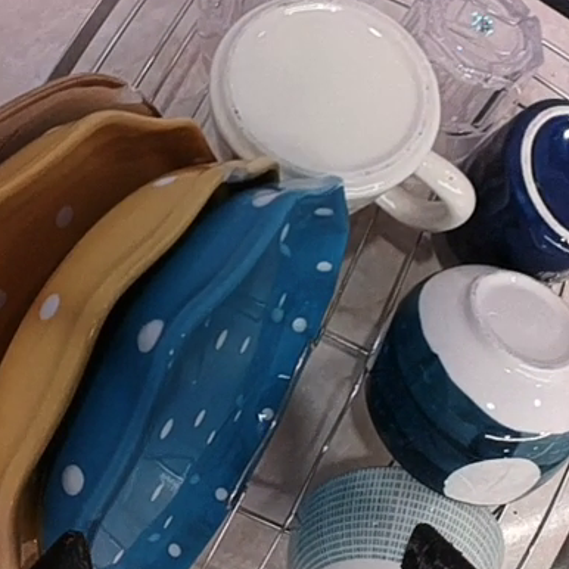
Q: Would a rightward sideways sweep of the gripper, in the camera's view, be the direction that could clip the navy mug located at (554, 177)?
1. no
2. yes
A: 2. yes
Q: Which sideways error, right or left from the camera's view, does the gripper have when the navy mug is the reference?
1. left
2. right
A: 1. left
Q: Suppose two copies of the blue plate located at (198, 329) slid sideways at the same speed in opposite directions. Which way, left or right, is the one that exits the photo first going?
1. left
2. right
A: 1. left
